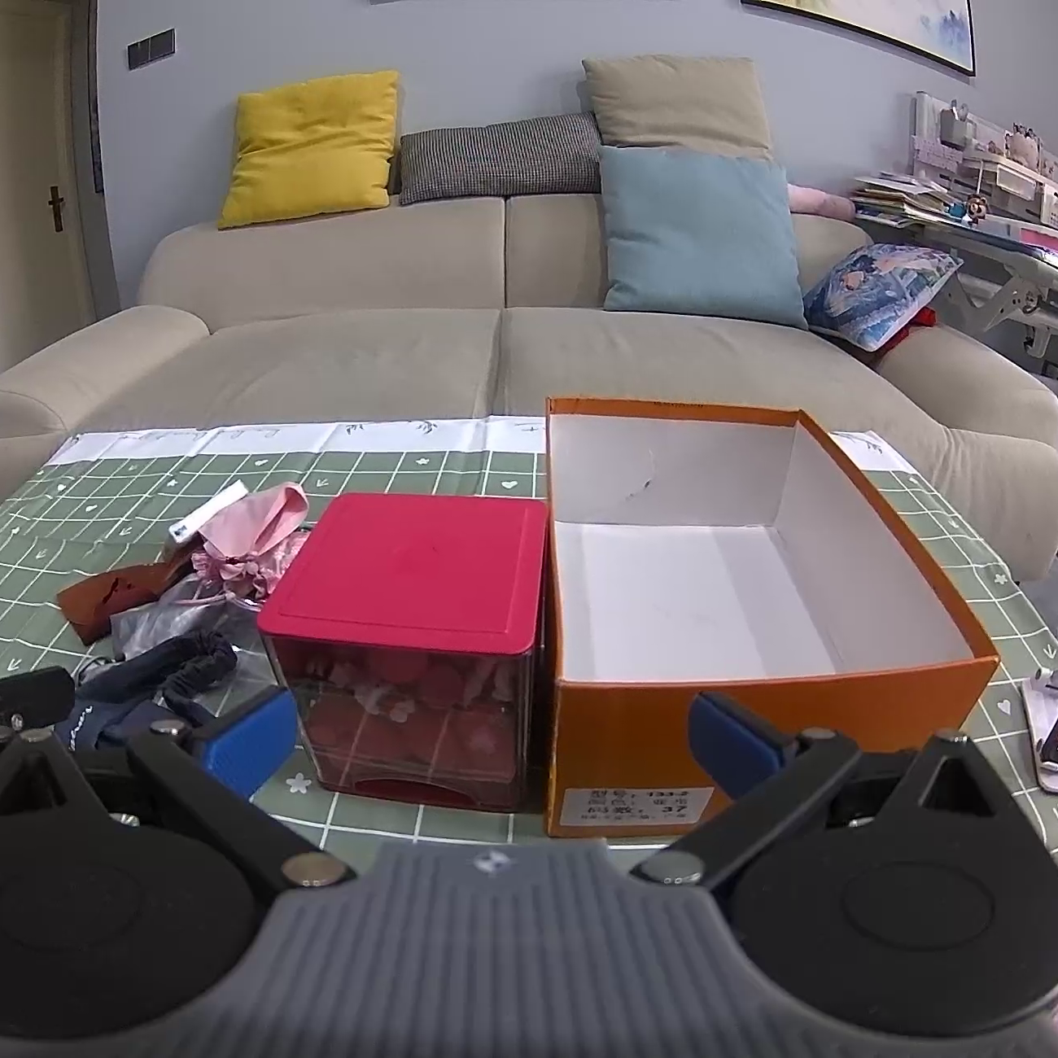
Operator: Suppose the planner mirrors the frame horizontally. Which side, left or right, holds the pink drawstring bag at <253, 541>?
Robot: Right.
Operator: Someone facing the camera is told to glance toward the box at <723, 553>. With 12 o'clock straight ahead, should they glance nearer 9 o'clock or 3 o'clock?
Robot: 9 o'clock.
